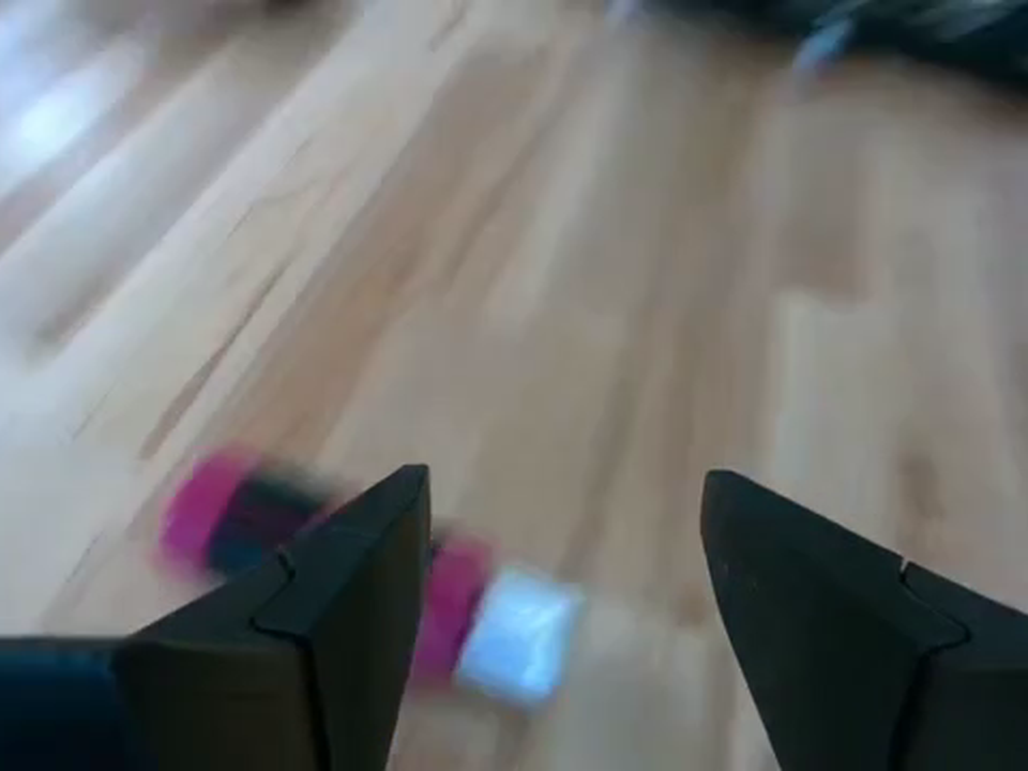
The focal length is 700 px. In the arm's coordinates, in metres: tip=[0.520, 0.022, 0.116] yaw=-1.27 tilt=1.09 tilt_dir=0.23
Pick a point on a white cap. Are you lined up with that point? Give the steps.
White cap: at (519, 630)
Where the gripper would land, going straight down: (503, 681)
Offset right in the picture ≈ 0.003 m
Offset up in the picture ≈ 0.011 m
Picture right, in the arm's axes = (cos(yaw), sin(yaw)) = (cos(-1.27), sin(-1.27)) = (0.296, -0.955)
Picture up, in the arm's axes = (-sin(yaw), cos(yaw)) = (0.955, 0.296)
Move = offset right · picture right + offset up · picture up = 0.003 · (0.296, -0.955) + 0.011 · (0.955, 0.296) = (0.011, 0.000) m
Goal = tip + move = (0.520, 0.022) + (0.011, 0.000) = (0.531, 0.022) m
Distance to move = √(0.011² + 0.000²) = 0.011 m
Lined up (within 0.02 m)? 0.011 < 0.02, so yes
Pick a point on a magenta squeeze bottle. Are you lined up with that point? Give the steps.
Magenta squeeze bottle: at (255, 525)
Where the gripper would land, going straight down: (503, 681)
Offset right in the picture ≈ -0.065 m
Offset up in the picture ≈ 0.031 m
Picture right, in the arm's axes = (cos(yaw), sin(yaw)) = (cos(-1.27), sin(-1.27)) = (0.296, -0.955)
Picture up, in the arm's axes = (-sin(yaw), cos(yaw)) = (0.955, 0.296)
Move = offset right · picture right + offset up · picture up = -0.065 · (0.296, -0.955) + 0.031 · (0.955, 0.296) = (0.010, 0.071) m
Goal = tip + move = (0.520, 0.022) + (0.010, 0.071) = (0.530, 0.093) m
Distance to move = √(0.010² + 0.071²) = 0.072 m
Lined up (within 0.02 m)? 0.072 ≥ 0.02, so no
